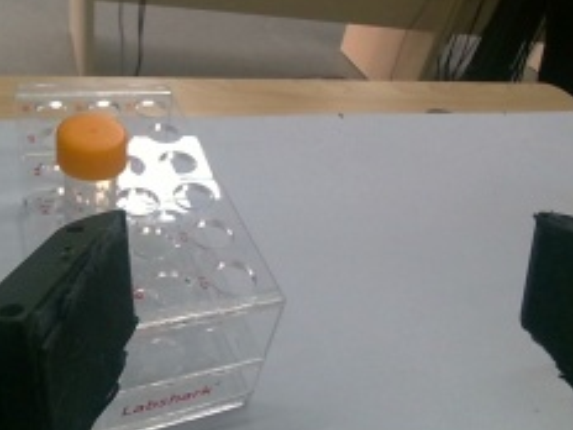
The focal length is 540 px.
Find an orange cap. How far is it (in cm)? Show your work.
Position in the image: (90, 132)
Edge pixels: (58, 147), (124, 147)
Apparent size = 124 - 58 = 66 px
Real size ≈ 1.9 cm
Depth = focal length · real size / apparent size = 540 · 1.9 / 66 = 15.5 cm
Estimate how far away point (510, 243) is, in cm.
38.0
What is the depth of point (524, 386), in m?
0.284
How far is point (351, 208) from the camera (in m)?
0.369
